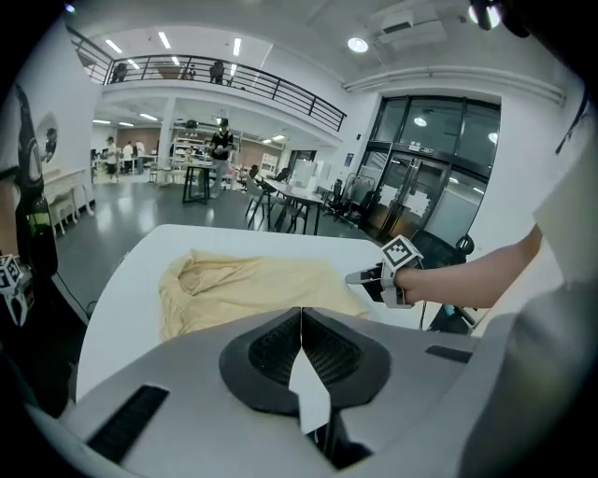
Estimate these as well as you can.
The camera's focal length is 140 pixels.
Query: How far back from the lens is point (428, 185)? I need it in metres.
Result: roughly 2.56 m
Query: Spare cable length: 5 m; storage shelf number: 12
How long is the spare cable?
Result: 5 m
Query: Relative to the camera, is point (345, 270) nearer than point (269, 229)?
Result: yes
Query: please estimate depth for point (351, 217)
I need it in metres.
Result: roughly 4.36 m
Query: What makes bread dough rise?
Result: Yeast
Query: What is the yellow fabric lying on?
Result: The yellow fabric is on a white table.
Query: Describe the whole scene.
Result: A pale yellow piece of fabric lies on a white table in front of a gripper, and an arm with a marker-covered device on the hand reaches in from the right. Behind it is a large room with a grey floor, tables, chairs and several people. A balcony with a dark railing runs above, and there are glass doors on the right.
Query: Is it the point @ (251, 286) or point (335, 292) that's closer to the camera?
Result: the point @ (251, 286)
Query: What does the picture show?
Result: It shows a wide-angle view from a gripper facing yellow fabric on a white table in a large, bright workspace.
